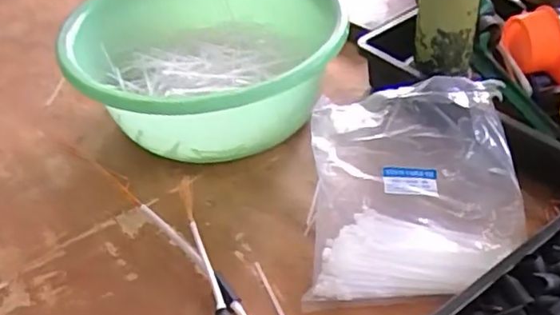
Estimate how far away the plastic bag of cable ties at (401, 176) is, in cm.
58.0
